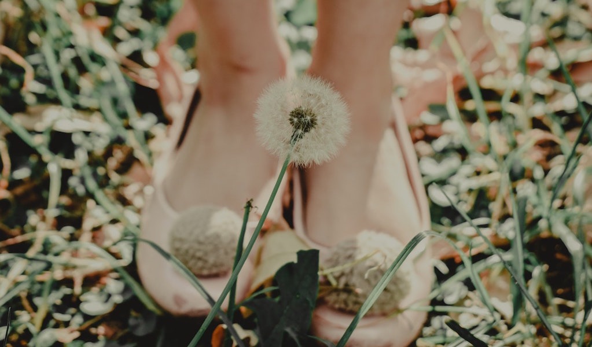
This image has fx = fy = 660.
1. In terms of distance to the camera, which is greater: the pink shoe near column 159, row 234 or the dandelion seed near column 302, row 119? Answer in a sentence.
For the pink shoe near column 159, row 234 versus the dandelion seed near column 302, row 119, the deeper object is the pink shoe.
2. Depth-wise, which is further back, point column 497, row 35 or point column 490, row 210? Answer in a sentence.
Of the pair point column 497, row 35 and point column 490, row 210, the one farther out is point column 497, row 35.
3. Which one's nearer, point column 10, row 71 or point column 308, row 280? Answer in a sentence.
Of point column 10, row 71 and point column 308, row 280, the camera is closer to point column 308, row 280.
4. Q: distance between the dandelion seed near column 302, row 119 and the pink shoe near column 159, row 234? A rough figure will do. Answer in a sentence.
Between the dandelion seed near column 302, row 119 and the pink shoe near column 159, row 234, the distance is 20 cm.
5. Not the pixel distance, the real one: how far is point column 490, row 210 from point column 10, row 71? A rough figure will do. Answer in a sentence.
Measured point to point, point column 490, row 210 and point column 10, row 71 are 46 cm apart.
